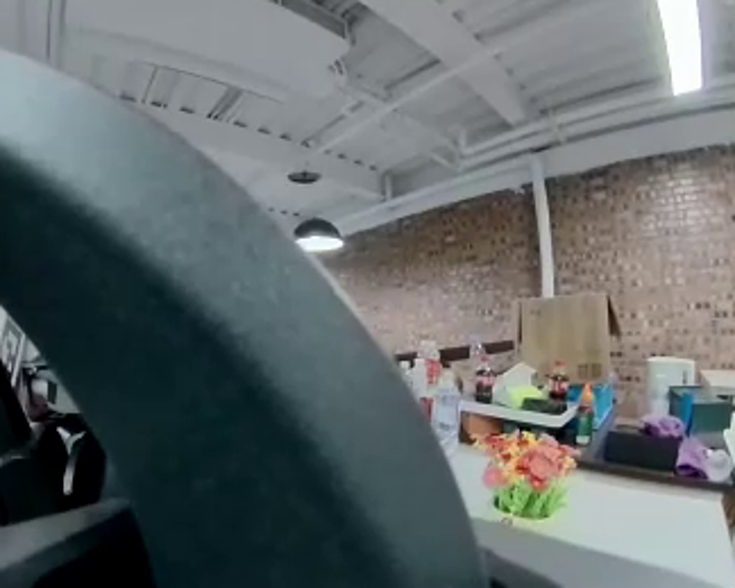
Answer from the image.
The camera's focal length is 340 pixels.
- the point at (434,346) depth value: 148.4cm
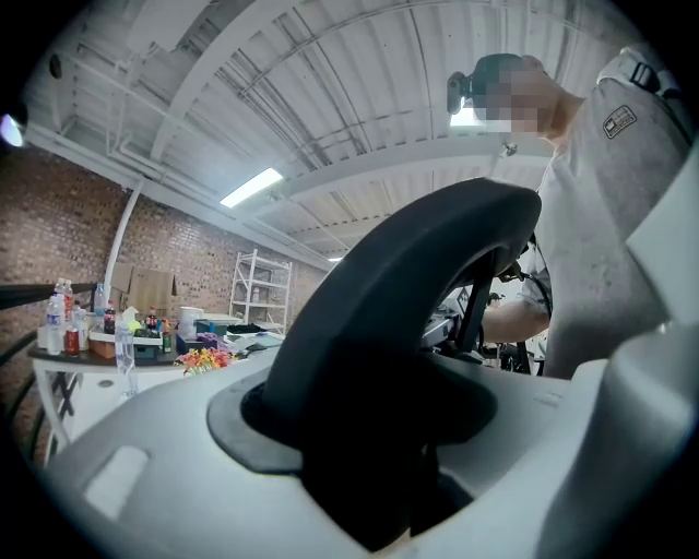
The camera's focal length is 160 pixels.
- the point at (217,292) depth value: 261.8cm
